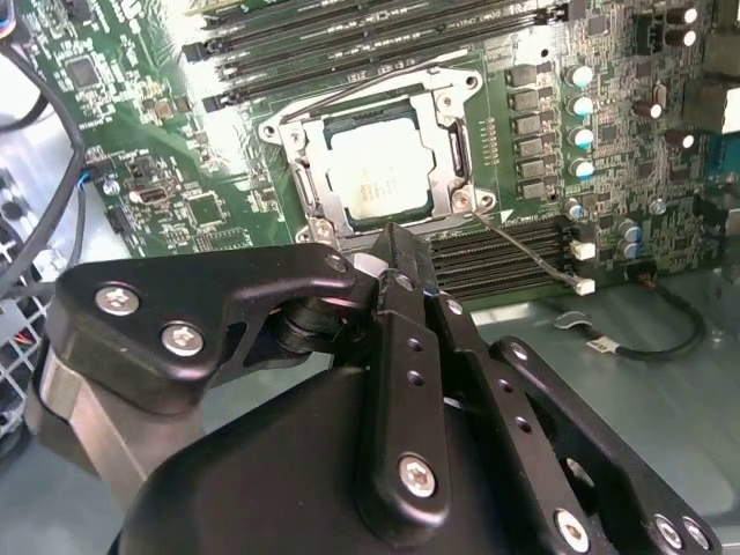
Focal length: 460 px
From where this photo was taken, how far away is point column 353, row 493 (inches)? 2.5 in, roughly.
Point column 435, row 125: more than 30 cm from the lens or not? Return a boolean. false
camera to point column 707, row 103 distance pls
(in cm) Its depth is about 18.7 cm.
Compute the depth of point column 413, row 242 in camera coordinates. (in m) I'd say 0.158 m.
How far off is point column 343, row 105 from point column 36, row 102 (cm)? Around 14.8 cm.
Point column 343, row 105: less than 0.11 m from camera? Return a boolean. false
